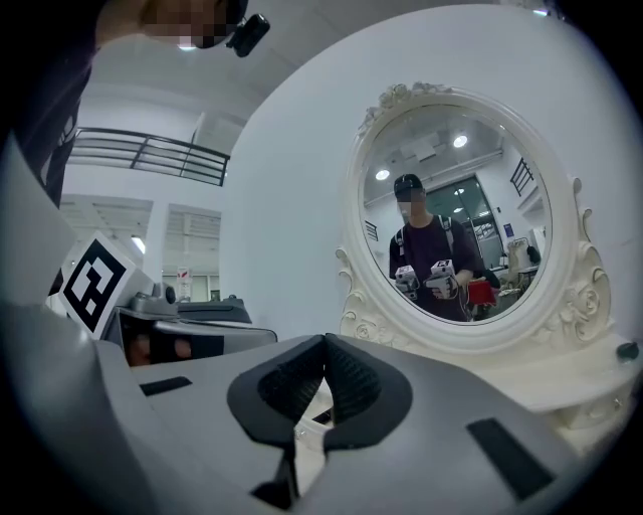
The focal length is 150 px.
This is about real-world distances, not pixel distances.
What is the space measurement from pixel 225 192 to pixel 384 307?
2592 millimetres

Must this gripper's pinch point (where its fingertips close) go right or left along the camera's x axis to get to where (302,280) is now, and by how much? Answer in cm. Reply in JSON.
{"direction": "left", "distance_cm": 7.8}

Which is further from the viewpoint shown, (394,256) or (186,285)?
(186,285)

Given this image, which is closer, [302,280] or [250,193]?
[302,280]

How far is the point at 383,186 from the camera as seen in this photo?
0.387m

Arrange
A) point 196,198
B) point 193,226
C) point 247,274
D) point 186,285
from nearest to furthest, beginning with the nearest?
point 186,285 < point 247,274 < point 196,198 < point 193,226

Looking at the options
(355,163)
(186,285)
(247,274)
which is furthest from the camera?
(247,274)

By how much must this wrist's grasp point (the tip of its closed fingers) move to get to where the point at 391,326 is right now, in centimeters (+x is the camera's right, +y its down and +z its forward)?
(16.3, 10.3, 21.5)

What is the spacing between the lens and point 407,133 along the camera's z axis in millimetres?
329

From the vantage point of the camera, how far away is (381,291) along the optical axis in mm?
331

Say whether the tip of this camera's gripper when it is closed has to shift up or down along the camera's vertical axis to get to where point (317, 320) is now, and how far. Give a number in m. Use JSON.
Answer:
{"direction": "down", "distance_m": 0.166}

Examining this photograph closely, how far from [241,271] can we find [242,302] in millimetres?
490

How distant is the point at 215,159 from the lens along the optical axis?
7.090 ft

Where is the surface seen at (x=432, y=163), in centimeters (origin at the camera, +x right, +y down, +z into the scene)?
(27.7, -24.7, 30.3)

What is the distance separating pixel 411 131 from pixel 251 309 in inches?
46.98

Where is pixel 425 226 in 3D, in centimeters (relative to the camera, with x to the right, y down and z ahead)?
(24.5, -7.9, 32.5)

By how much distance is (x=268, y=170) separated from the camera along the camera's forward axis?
87.5 centimetres

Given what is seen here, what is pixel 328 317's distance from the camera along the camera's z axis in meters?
0.494

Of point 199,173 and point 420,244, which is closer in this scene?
point 420,244

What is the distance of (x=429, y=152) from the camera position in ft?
0.992

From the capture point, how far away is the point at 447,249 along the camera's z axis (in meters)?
0.288

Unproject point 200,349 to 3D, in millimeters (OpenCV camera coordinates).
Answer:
(-88, 64, 81)

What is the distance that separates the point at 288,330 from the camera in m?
0.648

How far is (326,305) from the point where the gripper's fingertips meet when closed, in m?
0.410

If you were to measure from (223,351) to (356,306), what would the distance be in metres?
0.341

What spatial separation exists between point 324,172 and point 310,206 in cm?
13.8

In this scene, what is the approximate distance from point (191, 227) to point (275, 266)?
271.3cm
